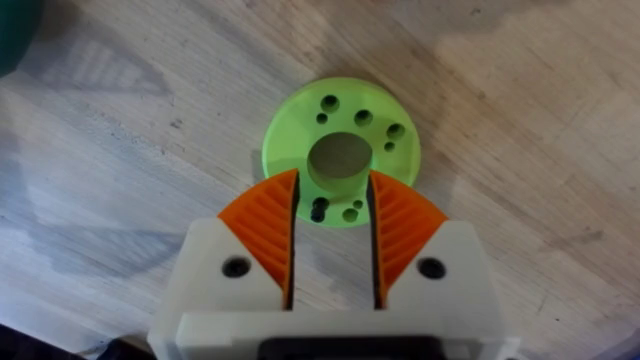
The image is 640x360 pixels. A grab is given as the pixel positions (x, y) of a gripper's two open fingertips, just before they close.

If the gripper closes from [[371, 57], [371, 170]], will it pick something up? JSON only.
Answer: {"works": true}

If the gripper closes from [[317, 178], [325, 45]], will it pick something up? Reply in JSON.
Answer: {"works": false, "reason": "blocked"}

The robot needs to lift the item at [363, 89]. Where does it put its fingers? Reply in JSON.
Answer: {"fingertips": [[336, 56], [339, 144]]}

